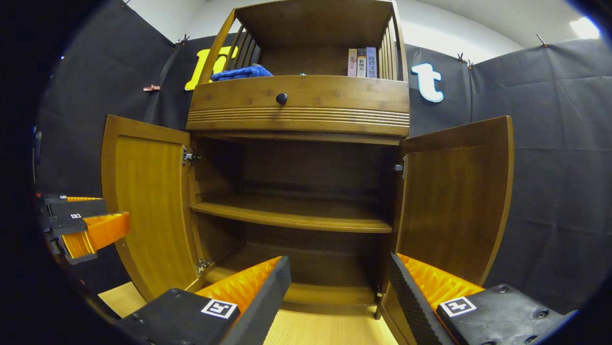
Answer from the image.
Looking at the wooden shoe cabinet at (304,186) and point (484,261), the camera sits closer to point (484,261).
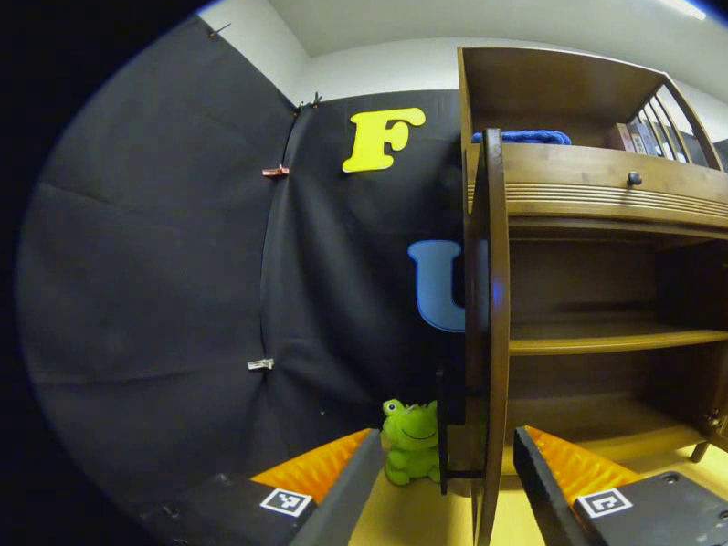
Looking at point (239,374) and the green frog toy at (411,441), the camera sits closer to the green frog toy at (411,441).
